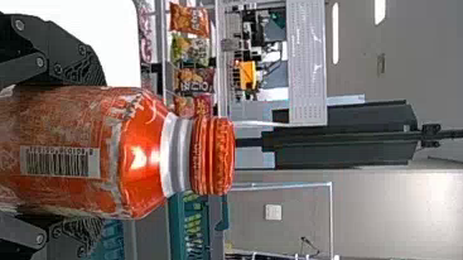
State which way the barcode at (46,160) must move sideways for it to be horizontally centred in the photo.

right

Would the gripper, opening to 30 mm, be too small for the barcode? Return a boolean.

false

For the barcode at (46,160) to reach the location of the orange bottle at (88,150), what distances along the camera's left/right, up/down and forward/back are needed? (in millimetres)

21 mm to the right, then 4 mm up, then 4 mm back

